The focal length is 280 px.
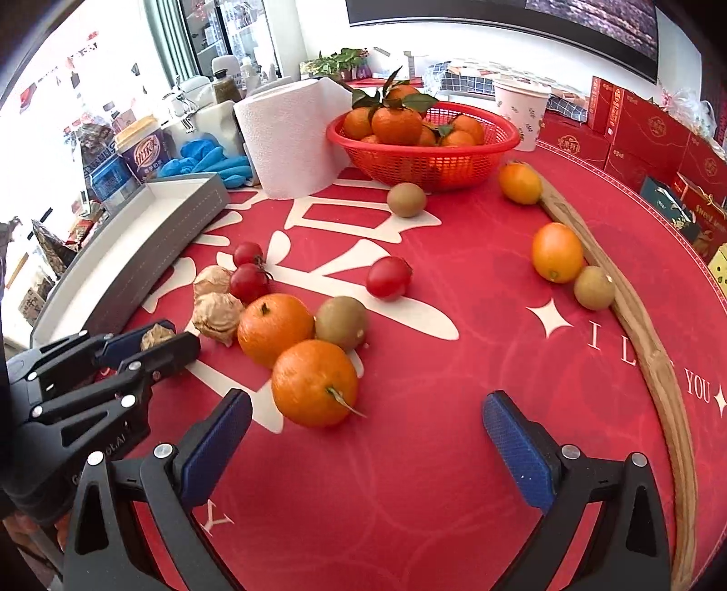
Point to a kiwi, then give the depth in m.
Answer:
(341, 323), 0.120 m

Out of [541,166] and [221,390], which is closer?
[221,390]

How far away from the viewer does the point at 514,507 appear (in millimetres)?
83

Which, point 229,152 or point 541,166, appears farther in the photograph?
point 229,152

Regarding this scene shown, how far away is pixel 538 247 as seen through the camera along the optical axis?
13.5cm

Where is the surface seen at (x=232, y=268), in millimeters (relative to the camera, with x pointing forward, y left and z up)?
(186, 97, 31)

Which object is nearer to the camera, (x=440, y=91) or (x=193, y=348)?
(x=193, y=348)

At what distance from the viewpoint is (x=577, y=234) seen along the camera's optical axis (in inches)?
6.13

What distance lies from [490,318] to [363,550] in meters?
0.126

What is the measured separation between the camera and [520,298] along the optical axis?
14.1 centimetres

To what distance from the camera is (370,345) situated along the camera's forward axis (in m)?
0.137

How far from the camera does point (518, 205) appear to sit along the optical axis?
0.627 feet

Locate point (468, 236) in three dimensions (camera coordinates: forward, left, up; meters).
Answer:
(0.175, -0.068, 0.050)

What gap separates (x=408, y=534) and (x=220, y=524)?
0.085 meters

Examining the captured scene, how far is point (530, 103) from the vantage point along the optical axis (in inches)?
7.97

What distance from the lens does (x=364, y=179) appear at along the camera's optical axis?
0.769ft

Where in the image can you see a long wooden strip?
(636,328)

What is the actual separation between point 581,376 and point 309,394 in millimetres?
131

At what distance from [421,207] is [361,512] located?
0.181 m
